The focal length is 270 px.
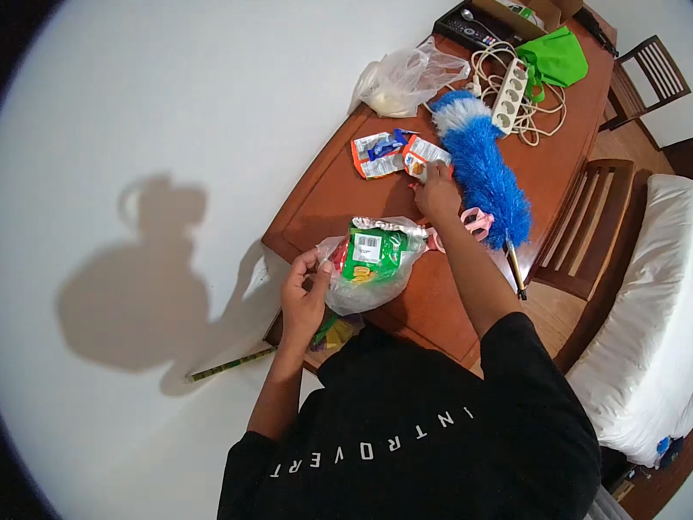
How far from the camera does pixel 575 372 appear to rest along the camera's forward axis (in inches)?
37.96

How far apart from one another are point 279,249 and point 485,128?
0.54 metres

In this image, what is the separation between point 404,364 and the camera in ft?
1.80

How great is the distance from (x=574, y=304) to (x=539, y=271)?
3.637 feet

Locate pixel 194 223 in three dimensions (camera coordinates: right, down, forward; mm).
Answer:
(-240, -56, 364)

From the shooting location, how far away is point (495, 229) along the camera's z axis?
509 mm

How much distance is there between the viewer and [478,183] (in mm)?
500

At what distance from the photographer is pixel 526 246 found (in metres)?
0.54

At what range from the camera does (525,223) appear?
0.49 metres

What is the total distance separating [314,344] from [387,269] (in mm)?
1011

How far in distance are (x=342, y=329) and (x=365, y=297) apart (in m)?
0.96

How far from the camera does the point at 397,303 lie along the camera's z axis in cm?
58.6

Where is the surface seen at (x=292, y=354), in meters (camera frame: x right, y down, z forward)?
(-0.078, 0.132, 0.354)

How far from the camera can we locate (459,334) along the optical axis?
22.13 inches

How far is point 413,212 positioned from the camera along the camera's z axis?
57.6cm

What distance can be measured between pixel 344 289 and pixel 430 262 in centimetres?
24.9

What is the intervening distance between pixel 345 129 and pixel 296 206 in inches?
8.60

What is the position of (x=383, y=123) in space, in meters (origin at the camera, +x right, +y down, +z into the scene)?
(0.080, -0.323, 0.563)
